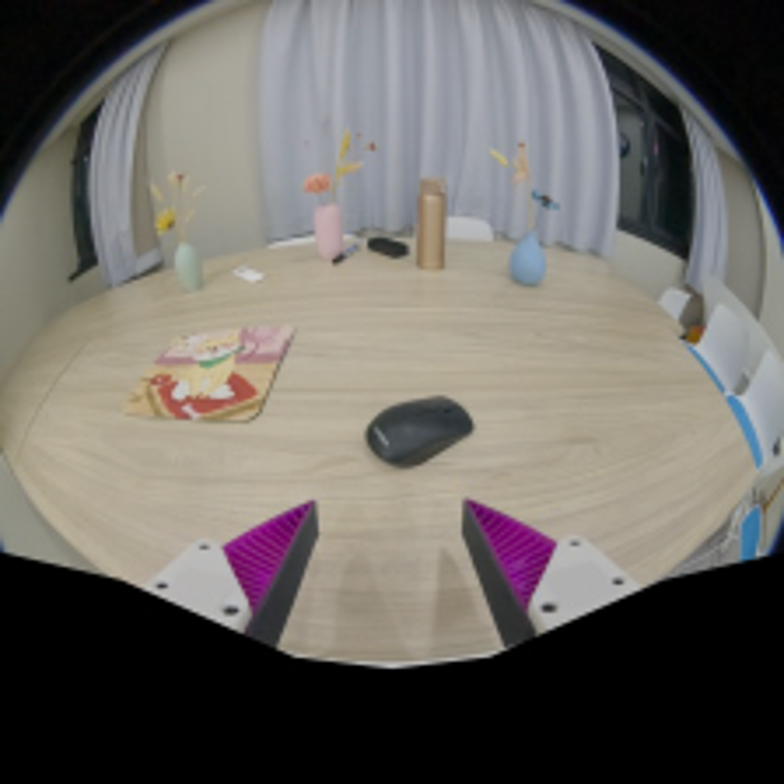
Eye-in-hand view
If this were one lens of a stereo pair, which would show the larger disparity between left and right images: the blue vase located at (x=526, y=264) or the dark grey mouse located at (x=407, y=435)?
the dark grey mouse
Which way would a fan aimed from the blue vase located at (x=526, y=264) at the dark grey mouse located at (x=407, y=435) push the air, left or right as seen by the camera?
left
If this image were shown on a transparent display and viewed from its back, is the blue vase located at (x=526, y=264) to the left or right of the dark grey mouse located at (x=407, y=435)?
left
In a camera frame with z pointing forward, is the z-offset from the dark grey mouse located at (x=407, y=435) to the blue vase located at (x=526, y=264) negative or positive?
positive
